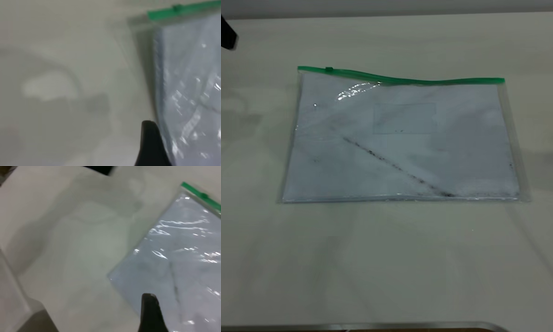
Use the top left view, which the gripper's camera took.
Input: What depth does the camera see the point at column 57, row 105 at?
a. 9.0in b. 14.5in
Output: a
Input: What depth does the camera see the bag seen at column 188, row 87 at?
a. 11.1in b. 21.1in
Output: a
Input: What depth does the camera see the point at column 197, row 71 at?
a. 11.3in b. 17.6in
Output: a
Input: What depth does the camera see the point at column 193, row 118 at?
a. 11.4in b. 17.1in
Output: a
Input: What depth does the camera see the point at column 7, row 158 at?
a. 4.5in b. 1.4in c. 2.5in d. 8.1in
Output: d
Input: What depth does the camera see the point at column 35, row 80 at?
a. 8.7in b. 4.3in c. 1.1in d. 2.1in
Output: a
